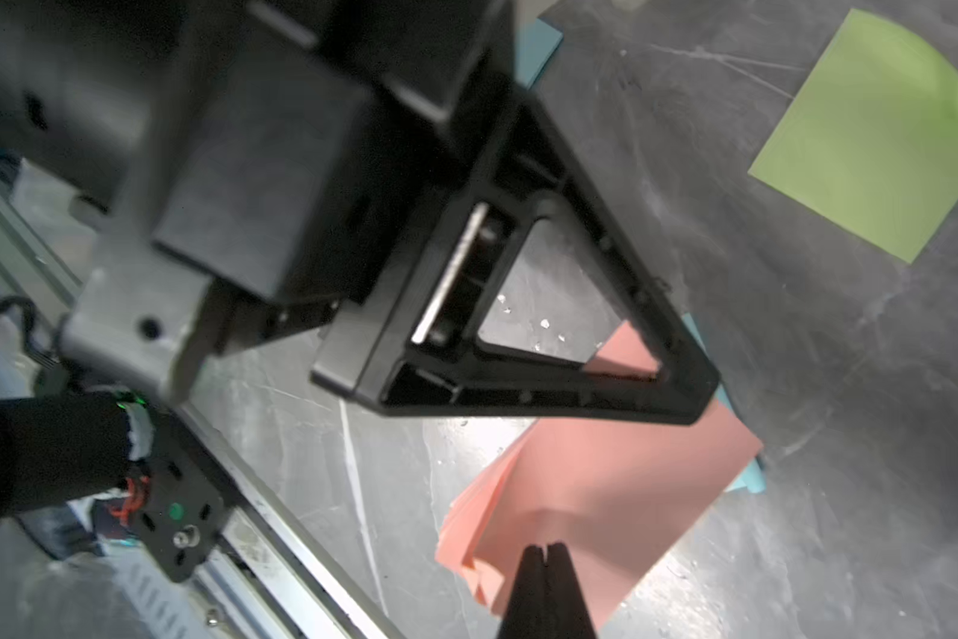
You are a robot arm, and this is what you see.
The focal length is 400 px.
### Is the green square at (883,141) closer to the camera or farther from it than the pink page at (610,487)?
farther

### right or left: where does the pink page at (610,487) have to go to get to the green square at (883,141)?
right

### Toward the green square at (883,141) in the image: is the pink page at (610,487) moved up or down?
up

